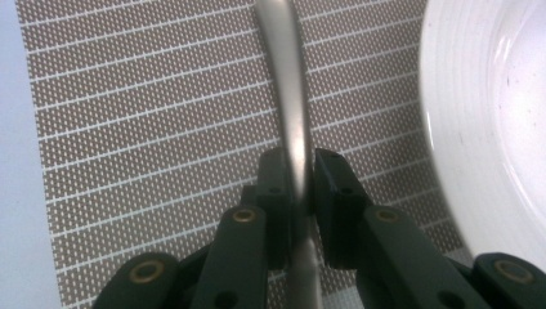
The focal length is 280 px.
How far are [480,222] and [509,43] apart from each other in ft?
0.259

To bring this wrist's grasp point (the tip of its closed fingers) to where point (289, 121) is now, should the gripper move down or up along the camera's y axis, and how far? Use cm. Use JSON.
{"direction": "up", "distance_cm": 2.0}

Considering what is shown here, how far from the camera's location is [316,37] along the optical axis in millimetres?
123

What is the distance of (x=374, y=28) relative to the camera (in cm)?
12.6

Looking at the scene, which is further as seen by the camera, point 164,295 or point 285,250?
point 285,250

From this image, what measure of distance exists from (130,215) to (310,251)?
6.8 centimetres

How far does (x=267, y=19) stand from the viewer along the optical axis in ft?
0.398

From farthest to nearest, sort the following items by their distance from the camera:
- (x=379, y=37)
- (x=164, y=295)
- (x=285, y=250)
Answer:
(x=379, y=37)
(x=285, y=250)
(x=164, y=295)

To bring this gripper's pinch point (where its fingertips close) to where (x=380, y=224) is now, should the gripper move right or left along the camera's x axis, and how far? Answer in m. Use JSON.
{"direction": "right", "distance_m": 0.016}

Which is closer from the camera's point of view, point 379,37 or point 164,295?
point 164,295

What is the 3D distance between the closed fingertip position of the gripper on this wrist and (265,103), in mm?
31

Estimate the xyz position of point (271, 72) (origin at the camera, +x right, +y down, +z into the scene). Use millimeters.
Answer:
(-1, -35, 119)

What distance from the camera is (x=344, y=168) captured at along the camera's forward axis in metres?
0.084

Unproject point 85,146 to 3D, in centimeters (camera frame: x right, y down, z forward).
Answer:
(-7.3, -0.3, 10.9)

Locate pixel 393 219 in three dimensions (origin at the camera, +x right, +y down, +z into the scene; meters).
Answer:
(0.030, 0.016, 0.069)

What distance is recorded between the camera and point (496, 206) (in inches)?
3.25

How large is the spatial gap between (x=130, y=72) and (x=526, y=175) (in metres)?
0.166

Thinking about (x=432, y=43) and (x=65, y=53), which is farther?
(x=65, y=53)

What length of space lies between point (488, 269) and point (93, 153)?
12.7cm

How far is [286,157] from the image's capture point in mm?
94

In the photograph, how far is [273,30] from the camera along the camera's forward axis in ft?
0.395

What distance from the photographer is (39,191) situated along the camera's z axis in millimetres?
105

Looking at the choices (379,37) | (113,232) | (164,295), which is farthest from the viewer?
(379,37)

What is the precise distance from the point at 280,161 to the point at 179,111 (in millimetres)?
51

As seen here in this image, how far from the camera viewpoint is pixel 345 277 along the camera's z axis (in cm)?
9.4

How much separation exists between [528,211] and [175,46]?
0.463 feet

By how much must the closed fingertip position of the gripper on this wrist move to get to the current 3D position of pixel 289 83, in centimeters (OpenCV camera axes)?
(-0.3, -3.7, 0.4)
